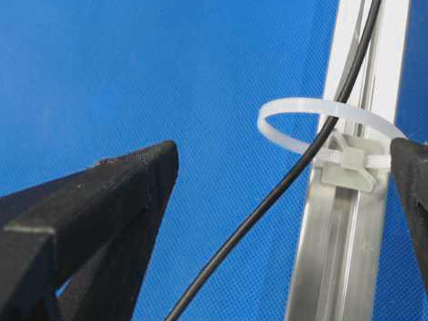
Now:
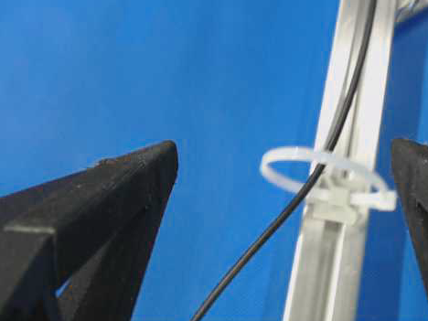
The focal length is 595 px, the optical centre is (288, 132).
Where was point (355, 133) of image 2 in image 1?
[371, 81]
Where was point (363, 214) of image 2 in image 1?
[382, 180]
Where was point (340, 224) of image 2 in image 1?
[354, 191]
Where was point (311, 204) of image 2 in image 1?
[319, 168]
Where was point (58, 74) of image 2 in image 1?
[22, 18]
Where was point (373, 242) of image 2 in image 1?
[392, 212]
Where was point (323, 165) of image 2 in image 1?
[334, 120]
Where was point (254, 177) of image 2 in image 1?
[252, 137]
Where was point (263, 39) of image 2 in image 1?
out of view
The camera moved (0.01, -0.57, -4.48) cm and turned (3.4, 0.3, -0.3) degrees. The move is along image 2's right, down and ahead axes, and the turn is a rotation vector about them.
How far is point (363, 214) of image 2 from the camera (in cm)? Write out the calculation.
Same point in image 1: (382, 180)
Lens distortion: small
Without the rotation = (382, 180) rotated by (-3.4, -0.3, 0.3) degrees = (379, 216)
Disparity in x = 379 - 363 = 16 px
Pixels from centre = 379 - 288 = 91 px
Depth = (focal length * move right - pixels from centre * move ahead) / disparity = (595 * 0.01 - 91 * (-4.48)) / 16 = (5.95 - (-407.68)) / 16 = 413.63 / 16 = 25.9 cm
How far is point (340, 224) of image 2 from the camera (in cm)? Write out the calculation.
Same point in image 1: (354, 191)
Lens distortion: small
Without the rotation = (354, 191) rotated by (-3.4, -0.3, 0.3) degrees = (351, 227)
Disparity in x = 351 - 340 = 11 px
Pixels from centre = 351 - 288 = 63 px
Depth = (focal length * move right - pixels from centre * move ahead) / disparity = (595 * 0.01 - 63 * (-4.48)) / 11 = (5.95 - (-282.24)) / 11 = 288.19 / 11 = 26.2 cm
